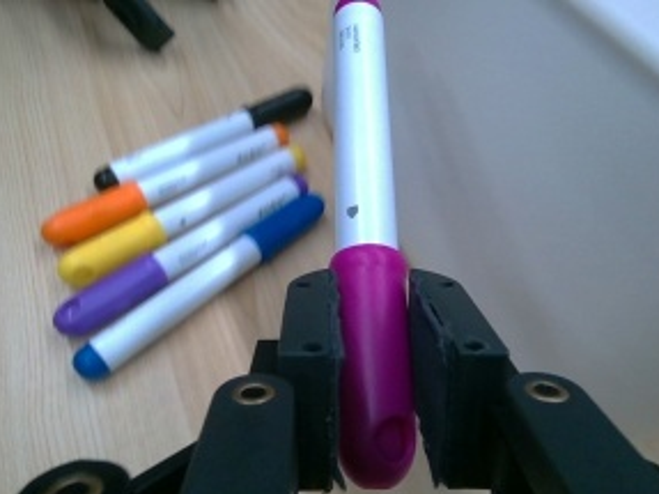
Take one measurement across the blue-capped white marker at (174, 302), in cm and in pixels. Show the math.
Real size ≈ 13.2 cm
Opposite edges: (79, 371), (320, 198)
Size in the image = √((320 − 79)² + (371 − 198)²) = 297 px
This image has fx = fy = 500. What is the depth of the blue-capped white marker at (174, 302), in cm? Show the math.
Depth = focal length × real size / size in the image = 500 × 13.2 / 297 = 22.2 cm
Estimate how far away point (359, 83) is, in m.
0.16
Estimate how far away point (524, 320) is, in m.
0.18
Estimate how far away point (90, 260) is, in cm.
21.1
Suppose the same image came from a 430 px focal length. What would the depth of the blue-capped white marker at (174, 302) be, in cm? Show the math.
Depth = focal length × real size / size in the image = 430 × 13.2 / 297 = 19.1 cm
